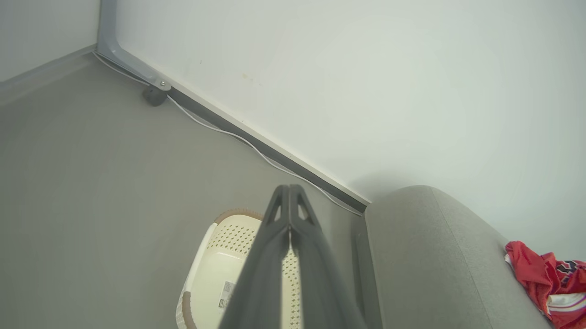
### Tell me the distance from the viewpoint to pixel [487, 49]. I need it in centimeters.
The camera is 53.0 cm from pixel [487, 49].

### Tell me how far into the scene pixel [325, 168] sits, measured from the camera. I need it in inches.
The depth is 34.7 in.

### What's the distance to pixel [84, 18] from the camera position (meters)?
It's roughly 0.500 m from the lens.

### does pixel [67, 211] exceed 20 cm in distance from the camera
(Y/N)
Y

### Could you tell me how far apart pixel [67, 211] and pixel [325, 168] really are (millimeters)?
About 740 mm apart.

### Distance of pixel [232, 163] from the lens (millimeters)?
About 732 mm from the camera.

